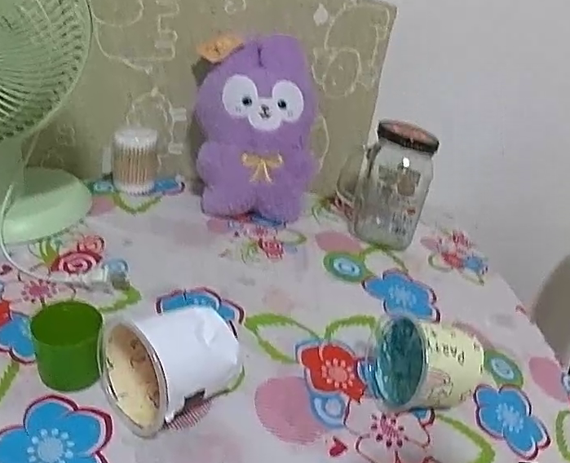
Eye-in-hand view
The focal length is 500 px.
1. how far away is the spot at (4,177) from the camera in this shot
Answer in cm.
48.4 centimeters
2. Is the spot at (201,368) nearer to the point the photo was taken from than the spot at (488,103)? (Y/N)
Y
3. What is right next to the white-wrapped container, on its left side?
A small green cup
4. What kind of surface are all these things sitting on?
A table with a colourful floral tablecloth
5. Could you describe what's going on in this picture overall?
A purple plush toy with a yellow bow sits at the back of a table, near a clear glass jar, a container of cotton swabs and a pale green fan. In front of it, two containers lie on their sides, one wrapped in white and one in pale yellow, and a small green cup is at the left.
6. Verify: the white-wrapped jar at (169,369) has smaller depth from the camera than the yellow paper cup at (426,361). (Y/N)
Y
